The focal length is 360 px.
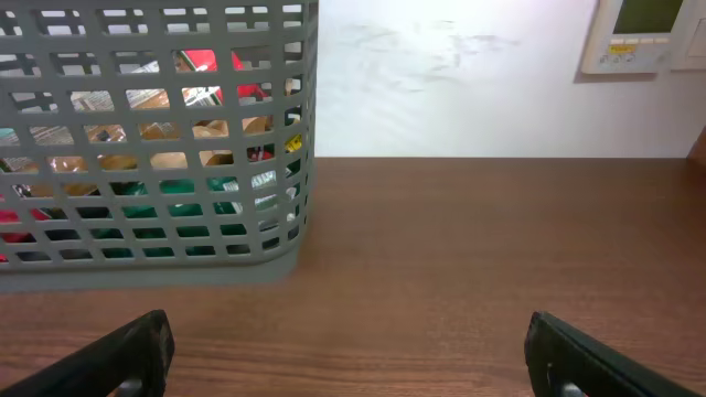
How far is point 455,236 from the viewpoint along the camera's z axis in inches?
16.25

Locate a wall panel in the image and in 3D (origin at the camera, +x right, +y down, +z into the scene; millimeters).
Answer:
[645, 33], at (414, -229, 496)

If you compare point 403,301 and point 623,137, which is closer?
point 403,301

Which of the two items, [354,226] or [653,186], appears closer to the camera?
[354,226]

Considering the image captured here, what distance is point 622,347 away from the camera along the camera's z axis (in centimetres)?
28.1

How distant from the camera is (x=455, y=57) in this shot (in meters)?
0.536

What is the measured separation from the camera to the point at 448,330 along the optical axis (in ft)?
0.974

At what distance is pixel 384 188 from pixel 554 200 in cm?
23.0

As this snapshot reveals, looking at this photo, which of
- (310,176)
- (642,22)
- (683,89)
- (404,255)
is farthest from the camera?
(683,89)

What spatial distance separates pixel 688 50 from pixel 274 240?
0.635 m

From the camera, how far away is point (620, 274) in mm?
354

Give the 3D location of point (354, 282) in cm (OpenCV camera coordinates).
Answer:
(0.5, 8.3, 34.8)

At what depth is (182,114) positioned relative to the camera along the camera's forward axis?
0.783 ft

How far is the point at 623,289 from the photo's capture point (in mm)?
336

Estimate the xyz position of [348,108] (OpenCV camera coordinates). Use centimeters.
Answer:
(-0.3, -14.4, 58.1)

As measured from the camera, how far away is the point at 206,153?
0.266m

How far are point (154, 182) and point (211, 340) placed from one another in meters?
0.133

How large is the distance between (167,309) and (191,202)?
0.360 feet
